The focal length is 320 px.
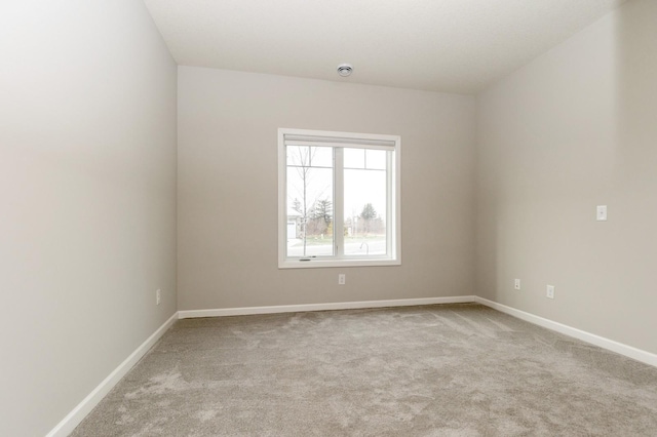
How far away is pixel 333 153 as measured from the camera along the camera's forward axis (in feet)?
12.3

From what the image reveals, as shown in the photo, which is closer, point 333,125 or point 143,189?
point 143,189

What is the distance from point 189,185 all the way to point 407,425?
288cm

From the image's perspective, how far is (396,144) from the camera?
3.81 m

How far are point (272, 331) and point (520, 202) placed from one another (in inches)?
111

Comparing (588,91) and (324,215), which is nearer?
(588,91)

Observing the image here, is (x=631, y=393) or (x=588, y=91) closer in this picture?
(x=631, y=393)

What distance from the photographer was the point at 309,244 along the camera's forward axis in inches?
146

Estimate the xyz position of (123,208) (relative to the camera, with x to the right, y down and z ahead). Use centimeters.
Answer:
(-132, -6, 203)

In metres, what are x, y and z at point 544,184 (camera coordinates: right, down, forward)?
(2.07, -0.33, 3.03)

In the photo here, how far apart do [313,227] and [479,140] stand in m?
2.35

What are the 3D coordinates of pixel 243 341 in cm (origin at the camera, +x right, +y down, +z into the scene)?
(-70, 102, 262)

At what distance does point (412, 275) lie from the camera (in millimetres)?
3832

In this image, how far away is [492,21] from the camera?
255 cm

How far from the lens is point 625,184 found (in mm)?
2352

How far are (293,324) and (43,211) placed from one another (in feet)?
7.22

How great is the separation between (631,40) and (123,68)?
3566mm

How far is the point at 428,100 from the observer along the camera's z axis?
12.8 feet

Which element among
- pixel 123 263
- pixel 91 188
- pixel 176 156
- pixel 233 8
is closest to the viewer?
pixel 91 188

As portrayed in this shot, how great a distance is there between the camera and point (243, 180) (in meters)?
3.41

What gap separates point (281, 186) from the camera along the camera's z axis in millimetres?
3500

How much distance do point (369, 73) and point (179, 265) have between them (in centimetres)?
288

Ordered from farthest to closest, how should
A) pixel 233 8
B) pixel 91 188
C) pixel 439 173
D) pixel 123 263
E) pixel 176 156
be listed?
1. pixel 439 173
2. pixel 176 156
3. pixel 233 8
4. pixel 123 263
5. pixel 91 188
